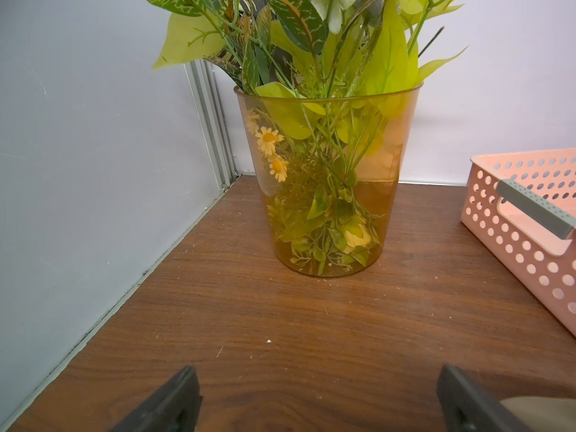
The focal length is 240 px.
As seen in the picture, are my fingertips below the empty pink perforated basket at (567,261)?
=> yes
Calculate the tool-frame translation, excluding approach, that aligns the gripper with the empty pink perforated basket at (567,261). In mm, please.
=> 213 millimeters to the right, 22 millimeters down
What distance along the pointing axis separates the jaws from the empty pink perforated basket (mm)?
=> 110 millimeters
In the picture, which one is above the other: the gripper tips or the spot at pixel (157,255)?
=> the spot at pixel (157,255)
